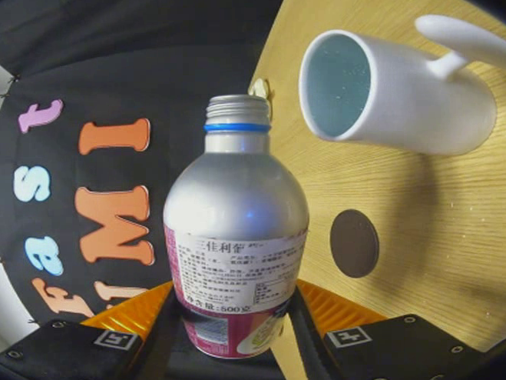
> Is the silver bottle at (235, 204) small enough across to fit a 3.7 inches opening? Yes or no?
Yes
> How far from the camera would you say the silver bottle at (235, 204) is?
0.091 meters
